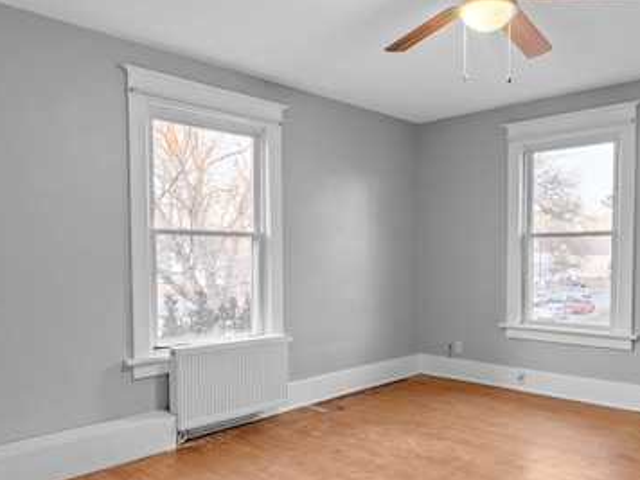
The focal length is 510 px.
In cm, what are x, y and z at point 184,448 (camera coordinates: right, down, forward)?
(-92, 147, 372)

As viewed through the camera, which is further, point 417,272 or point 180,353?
point 417,272

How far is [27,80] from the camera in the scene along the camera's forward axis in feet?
11.3

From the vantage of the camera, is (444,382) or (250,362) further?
(444,382)

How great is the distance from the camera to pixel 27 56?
11.3ft

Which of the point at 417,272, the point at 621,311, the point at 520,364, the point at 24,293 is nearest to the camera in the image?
the point at 24,293

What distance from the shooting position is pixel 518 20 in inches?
96.8

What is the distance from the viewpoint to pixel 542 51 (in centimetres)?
274

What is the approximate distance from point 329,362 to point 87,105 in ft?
9.35

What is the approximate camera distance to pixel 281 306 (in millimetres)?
4499

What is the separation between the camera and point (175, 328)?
397 centimetres

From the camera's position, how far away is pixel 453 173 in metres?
5.40

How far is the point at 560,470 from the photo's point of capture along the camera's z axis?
114 inches

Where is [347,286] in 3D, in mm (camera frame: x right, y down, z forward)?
(305, 472, 5060)

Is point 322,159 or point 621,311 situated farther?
point 322,159

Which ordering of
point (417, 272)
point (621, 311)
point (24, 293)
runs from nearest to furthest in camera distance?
point (24, 293) < point (621, 311) < point (417, 272)

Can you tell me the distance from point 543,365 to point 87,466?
375cm

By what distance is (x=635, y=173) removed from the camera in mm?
3983

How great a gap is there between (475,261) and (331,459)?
107 inches

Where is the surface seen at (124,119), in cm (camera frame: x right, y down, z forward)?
(-127, -80, 378)

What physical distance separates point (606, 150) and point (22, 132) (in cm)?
436

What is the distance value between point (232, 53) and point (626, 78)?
10.4 ft

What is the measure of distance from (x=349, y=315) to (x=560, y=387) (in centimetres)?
213
